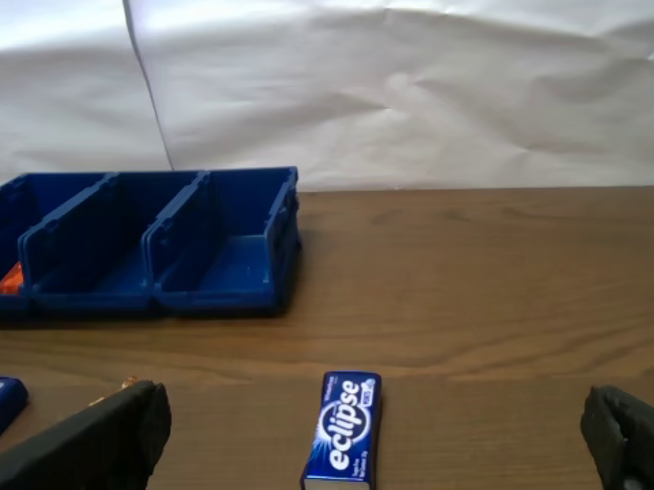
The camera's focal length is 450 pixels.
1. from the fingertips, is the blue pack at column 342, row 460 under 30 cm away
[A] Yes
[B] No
A
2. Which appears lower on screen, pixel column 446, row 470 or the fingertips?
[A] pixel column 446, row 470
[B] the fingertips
A
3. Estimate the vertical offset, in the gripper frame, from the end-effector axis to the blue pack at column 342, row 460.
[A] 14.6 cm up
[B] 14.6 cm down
B
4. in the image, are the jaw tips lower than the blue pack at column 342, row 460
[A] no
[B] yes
A
